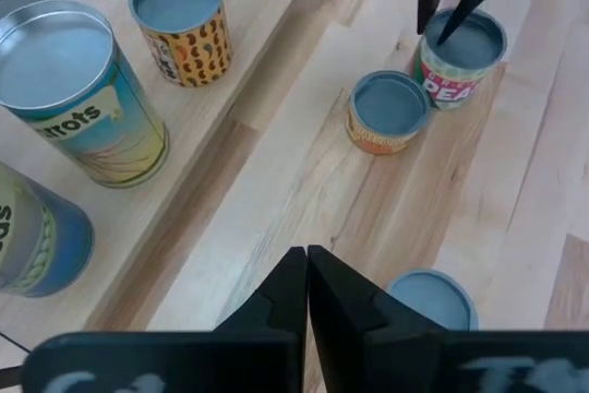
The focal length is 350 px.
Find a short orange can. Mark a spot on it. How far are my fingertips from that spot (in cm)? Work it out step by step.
Where the fingertips would meet: pixel (305, 262), depth ≈ 11.0 cm
Short orange can: pixel (387, 109), depth ≈ 29.5 cm
Forward = object depth - fingertip depth = 29.5 - 11.0 = 18.5 cm
Right of the fingertips ≈ 8.6 cm
Down from the fingertips ≈ -9.5 cm
Total distance = √(forward² + right² + down²) = √(18.5² + 8.6² + (-9.5)²) = 22.5 cm
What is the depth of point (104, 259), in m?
0.238
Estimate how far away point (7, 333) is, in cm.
22.4
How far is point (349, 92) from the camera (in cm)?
33.6
